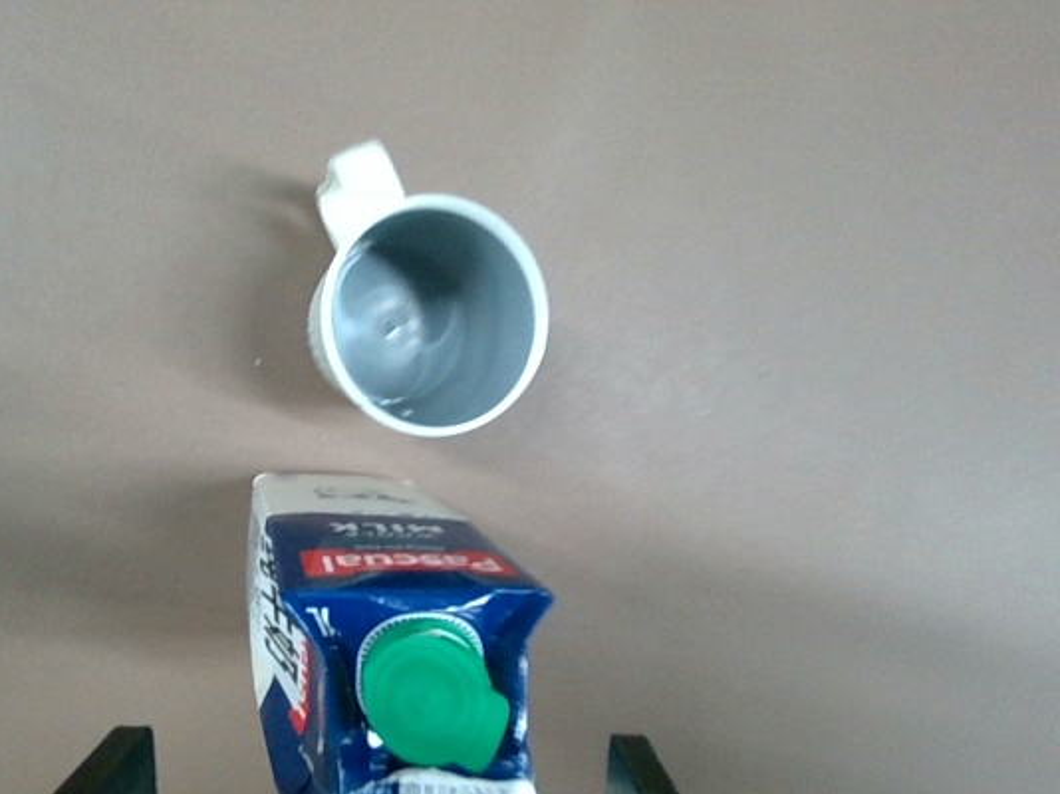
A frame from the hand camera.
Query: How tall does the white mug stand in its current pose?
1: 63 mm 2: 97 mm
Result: 2
